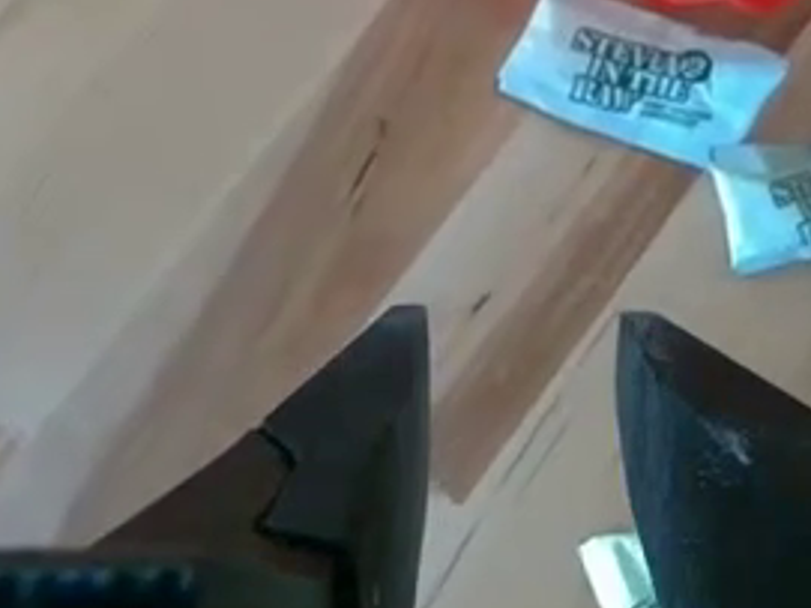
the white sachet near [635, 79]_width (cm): 3.0
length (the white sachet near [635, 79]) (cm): 6.0
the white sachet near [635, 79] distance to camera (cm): 23.5
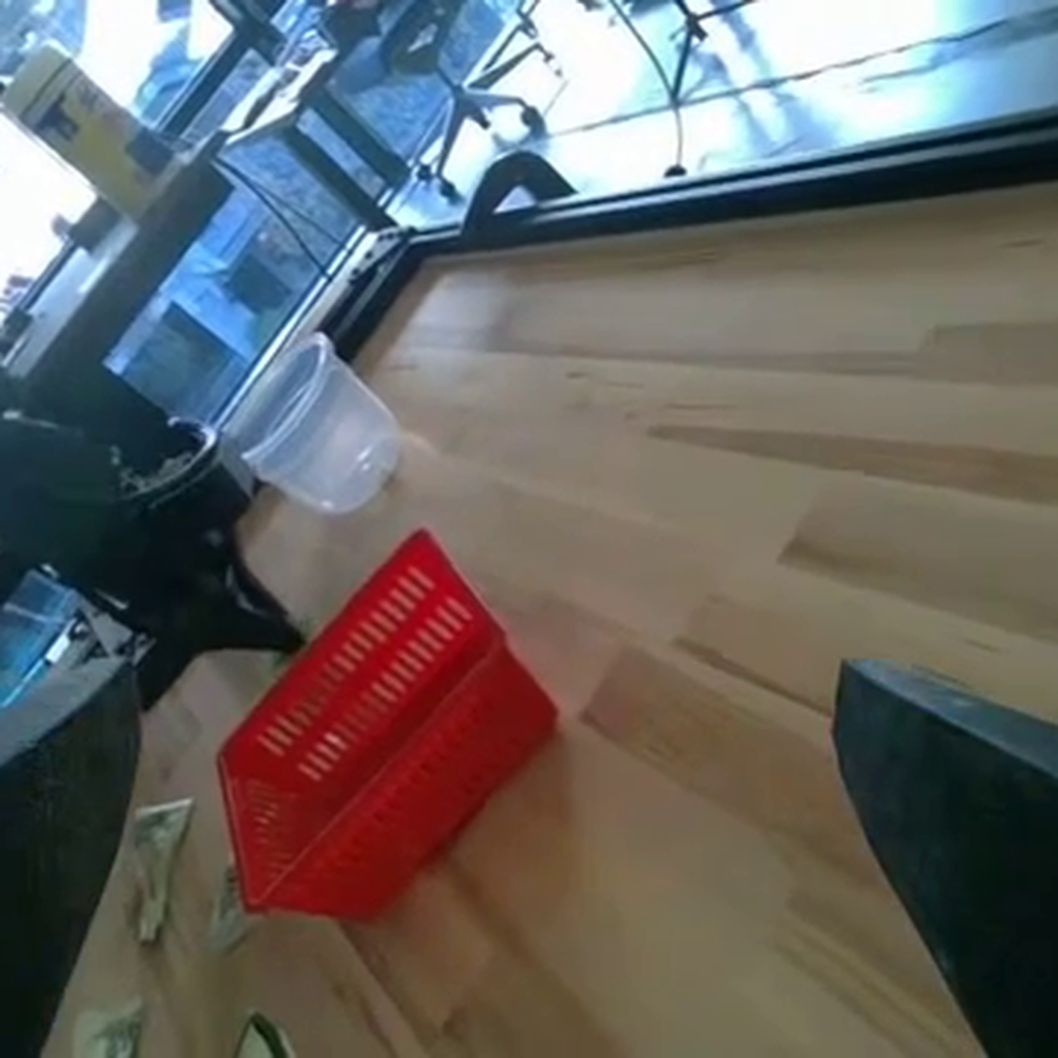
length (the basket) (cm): 16.8
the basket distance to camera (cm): 36.4
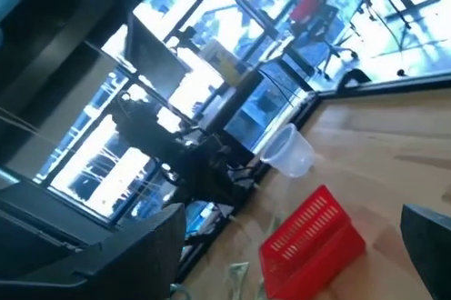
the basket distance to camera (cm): 47.2
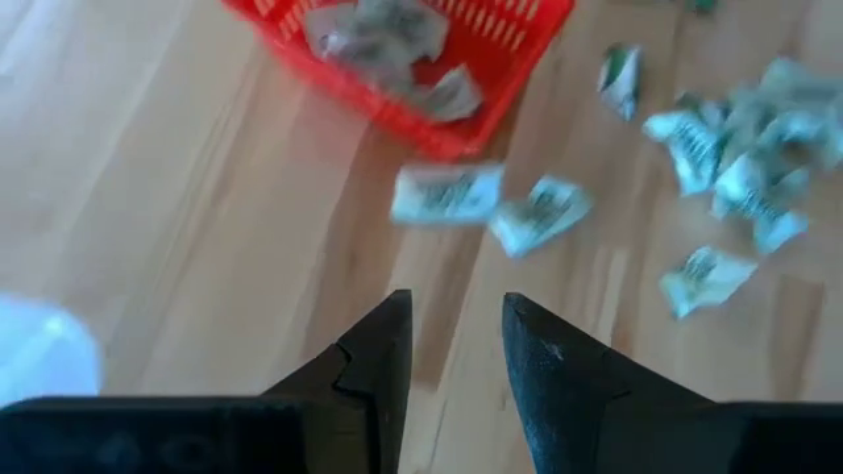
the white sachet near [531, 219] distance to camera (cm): 25.1
